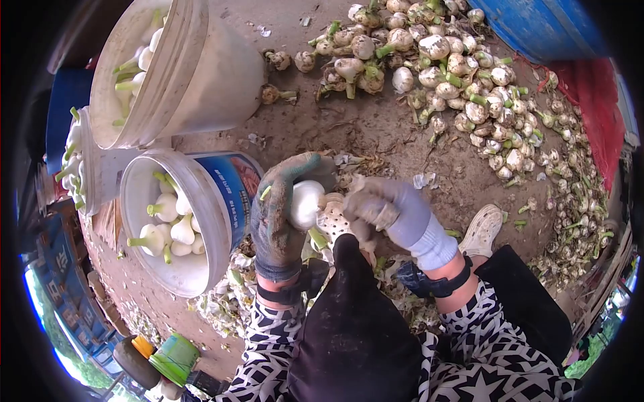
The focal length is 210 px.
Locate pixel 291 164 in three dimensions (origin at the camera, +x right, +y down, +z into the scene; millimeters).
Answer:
(-39, -32, 197)

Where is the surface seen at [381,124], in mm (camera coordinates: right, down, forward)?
(122, -180, 477)

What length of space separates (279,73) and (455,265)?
1.826 ft

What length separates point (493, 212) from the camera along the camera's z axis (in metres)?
0.454

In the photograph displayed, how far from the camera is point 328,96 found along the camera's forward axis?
1.499 feet

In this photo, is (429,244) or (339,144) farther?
(339,144)

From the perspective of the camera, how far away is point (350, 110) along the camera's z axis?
0.470m

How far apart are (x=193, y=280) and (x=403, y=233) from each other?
428 mm

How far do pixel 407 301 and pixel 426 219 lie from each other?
0.467m

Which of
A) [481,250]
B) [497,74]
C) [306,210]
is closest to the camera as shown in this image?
[306,210]

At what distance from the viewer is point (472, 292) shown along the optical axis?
214 mm

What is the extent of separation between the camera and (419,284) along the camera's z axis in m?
0.267

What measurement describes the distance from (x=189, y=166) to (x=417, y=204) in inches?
12.44

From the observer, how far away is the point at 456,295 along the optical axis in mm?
222

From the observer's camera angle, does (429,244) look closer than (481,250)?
Yes

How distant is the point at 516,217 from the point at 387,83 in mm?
623

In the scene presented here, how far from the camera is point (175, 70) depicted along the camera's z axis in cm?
17.6

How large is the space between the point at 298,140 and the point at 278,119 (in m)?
0.079

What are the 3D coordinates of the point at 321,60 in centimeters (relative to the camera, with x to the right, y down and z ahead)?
(-2.5, -33.9, 42.9)

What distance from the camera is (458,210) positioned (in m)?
0.522

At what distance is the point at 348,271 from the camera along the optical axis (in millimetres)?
301

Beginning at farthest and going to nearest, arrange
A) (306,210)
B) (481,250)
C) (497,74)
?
(481,250)
(497,74)
(306,210)
